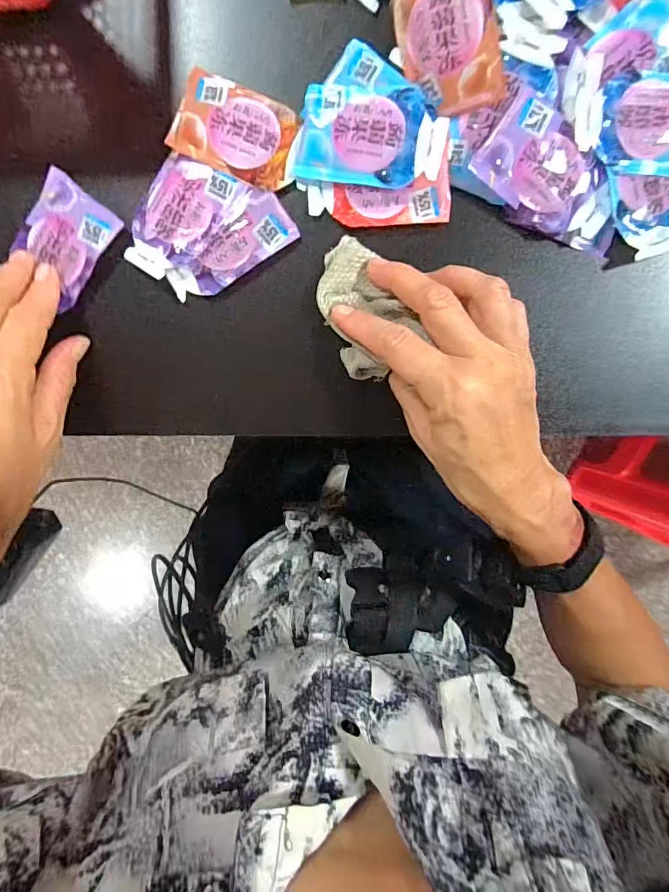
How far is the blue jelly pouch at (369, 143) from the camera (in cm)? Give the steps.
Edge pixels: (296, 137), (432, 136)
Physical size ≈ 7.3 cm
Size in pixels = √((432 - 296)² + (137 - 136)²) = 136 px
Focal length ≈ 460 px
Depth = focal length × physical size / size in pixels = 460 × 7.3 / 136 = 24.7 cm
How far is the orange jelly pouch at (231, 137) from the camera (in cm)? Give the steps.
Edge pixels: (167, 133), (289, 182)
Physical size ≈ 7.3 cm
Size in pixels = √((289 - 167)² + (182 - 133)²) = 131 px
Depth = focal length × physical size / size in pixels = 460 × 7.3 / 131 = 25.6 cm
